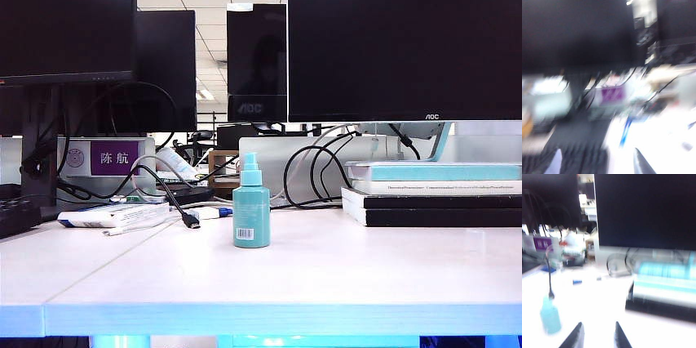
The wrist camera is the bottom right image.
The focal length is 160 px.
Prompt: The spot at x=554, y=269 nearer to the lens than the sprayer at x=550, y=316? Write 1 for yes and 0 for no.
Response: 0

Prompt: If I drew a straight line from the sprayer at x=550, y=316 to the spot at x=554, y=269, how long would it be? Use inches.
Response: 16.1 in

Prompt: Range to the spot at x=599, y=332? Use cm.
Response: 44.7 cm

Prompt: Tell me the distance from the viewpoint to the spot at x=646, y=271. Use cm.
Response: 55.8 cm

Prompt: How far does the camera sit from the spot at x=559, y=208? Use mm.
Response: 891 mm

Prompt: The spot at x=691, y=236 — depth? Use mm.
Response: 471 mm

